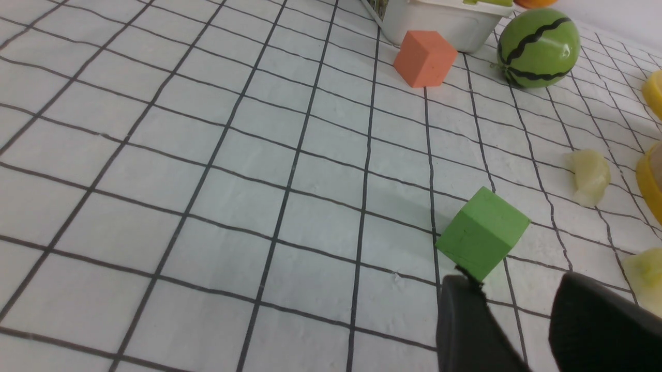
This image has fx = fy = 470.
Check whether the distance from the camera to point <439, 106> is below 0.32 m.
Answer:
No
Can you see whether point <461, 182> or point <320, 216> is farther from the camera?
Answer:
point <461, 182>
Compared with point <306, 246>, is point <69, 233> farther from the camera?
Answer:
No
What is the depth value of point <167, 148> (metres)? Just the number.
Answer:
0.277
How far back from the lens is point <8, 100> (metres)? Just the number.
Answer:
0.264
